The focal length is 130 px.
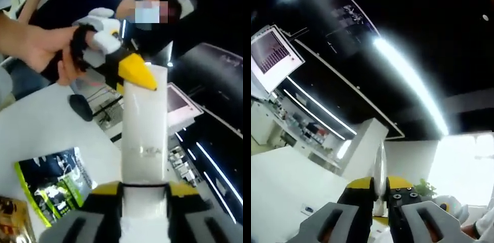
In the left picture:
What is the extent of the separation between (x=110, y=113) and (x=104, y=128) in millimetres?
268

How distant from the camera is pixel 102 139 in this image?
41.8 centimetres

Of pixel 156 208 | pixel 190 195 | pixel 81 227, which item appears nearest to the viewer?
pixel 81 227

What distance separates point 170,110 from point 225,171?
4.664 m

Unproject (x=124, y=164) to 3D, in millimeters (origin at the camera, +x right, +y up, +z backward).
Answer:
(2, -38, -109)

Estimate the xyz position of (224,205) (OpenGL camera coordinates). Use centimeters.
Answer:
(384.8, -330.3, -289.4)

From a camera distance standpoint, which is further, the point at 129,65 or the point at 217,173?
the point at 217,173

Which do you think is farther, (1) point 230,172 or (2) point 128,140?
(1) point 230,172

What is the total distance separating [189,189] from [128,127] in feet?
0.256

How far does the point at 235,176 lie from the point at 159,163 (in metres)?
4.635

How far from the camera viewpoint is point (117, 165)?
0.414 meters

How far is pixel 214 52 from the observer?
601 millimetres

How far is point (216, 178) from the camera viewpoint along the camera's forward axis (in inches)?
145.54

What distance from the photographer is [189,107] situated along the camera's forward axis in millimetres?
607

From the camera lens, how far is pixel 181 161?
15.827ft

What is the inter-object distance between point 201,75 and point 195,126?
4844 millimetres

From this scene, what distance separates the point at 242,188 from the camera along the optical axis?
7.173ft

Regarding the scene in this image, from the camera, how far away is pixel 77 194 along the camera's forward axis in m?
0.186

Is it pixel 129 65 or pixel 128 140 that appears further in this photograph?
pixel 129 65

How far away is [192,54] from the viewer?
0.751 metres

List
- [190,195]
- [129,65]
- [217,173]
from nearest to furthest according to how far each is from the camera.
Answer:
[190,195], [129,65], [217,173]

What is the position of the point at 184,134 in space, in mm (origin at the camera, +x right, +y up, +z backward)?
(2807, -587, -5182)

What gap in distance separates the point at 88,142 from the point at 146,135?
0.253 metres
